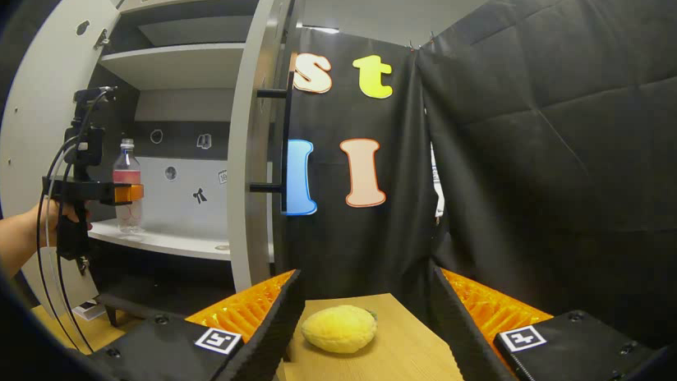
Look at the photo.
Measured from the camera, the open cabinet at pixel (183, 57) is 43.8 cm away.
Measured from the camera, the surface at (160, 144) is 65.6 cm away.
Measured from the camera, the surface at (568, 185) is 50.4 cm away.
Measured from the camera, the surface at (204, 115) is 68.6 cm away.
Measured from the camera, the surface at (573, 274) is 47.0 cm away.
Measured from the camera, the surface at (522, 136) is 64.4 cm away.
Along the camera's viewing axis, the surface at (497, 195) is 76.7 cm out.
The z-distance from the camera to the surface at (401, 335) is 59.6 cm.
